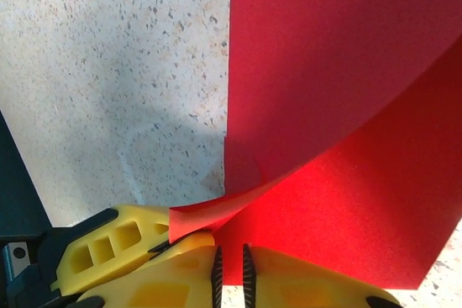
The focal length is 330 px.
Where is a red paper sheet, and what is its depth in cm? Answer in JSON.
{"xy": [371, 211], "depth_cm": 10.8}
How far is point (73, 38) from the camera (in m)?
0.24
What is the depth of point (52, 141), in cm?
39.6
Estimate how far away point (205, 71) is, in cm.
14.8
